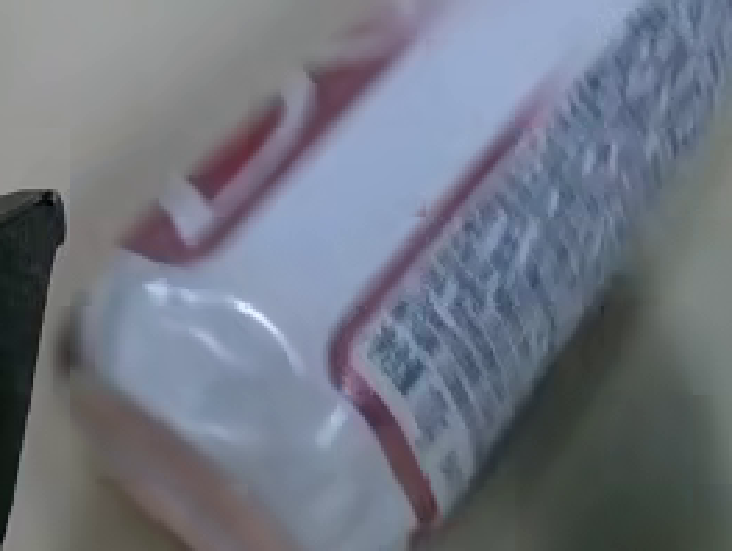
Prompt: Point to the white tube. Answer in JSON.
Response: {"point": [519, 229]}

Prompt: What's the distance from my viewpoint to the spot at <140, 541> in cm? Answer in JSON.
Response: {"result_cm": 11.3}

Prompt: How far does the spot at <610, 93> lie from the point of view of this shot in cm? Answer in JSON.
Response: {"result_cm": 11.5}

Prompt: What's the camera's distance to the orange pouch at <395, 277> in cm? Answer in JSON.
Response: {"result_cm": null}

